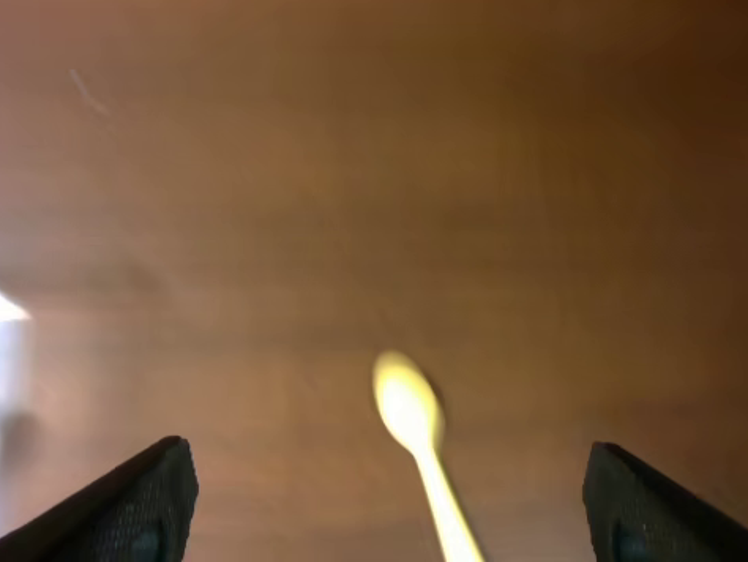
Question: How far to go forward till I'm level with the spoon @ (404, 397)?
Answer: 18.0 centimetres

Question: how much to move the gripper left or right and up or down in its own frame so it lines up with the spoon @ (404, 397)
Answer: Right 0.9 centimetres and down 12.4 centimetres

